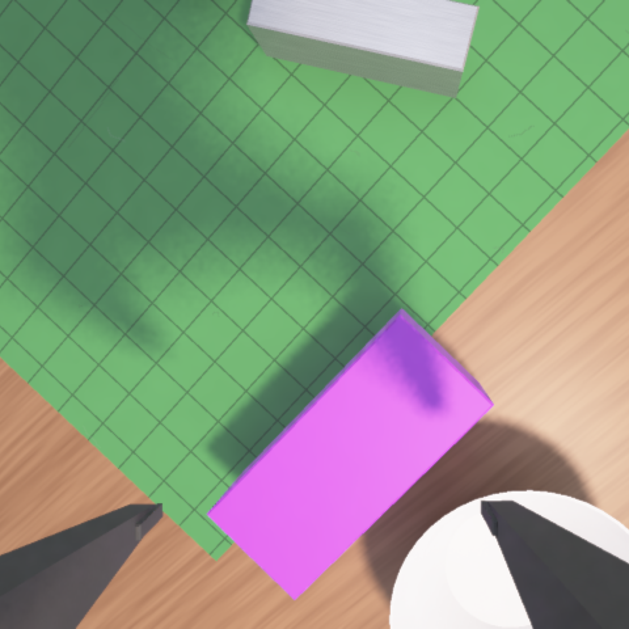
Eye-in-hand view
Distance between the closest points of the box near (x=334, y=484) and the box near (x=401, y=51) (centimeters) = 9.6
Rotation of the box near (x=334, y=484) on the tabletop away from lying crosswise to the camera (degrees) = 47
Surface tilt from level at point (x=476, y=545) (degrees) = 0
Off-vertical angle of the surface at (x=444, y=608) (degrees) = 32
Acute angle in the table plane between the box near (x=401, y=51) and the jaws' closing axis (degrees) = 15
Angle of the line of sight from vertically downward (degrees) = 11
